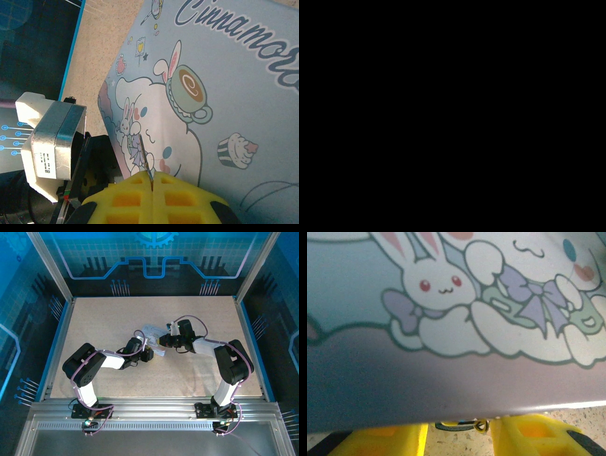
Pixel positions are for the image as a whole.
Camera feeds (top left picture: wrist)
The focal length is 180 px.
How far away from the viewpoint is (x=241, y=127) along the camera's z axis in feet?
0.232

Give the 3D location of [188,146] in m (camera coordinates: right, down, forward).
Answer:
(0.018, 0.016, 0.089)

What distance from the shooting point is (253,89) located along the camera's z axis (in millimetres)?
71

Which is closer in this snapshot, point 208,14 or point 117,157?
point 208,14

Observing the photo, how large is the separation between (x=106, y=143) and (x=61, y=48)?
0.549m

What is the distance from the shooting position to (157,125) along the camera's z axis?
11.1cm

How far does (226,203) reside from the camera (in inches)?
2.48

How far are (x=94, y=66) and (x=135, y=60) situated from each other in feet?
0.970

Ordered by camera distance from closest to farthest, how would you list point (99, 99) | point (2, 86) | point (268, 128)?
point (268, 128)
point (99, 99)
point (2, 86)

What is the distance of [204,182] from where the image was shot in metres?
0.079

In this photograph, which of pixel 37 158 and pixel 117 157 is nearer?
pixel 37 158

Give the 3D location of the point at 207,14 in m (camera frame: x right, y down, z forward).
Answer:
(0.029, -0.051, 0.094)

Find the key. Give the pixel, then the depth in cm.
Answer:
(144,158), 11.5 cm

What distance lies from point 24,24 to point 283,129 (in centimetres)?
68.0

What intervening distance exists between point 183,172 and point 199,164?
1.0cm

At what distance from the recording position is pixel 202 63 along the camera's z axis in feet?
0.301

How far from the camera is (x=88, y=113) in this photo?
1.276 feet

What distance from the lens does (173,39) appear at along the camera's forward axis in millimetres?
111
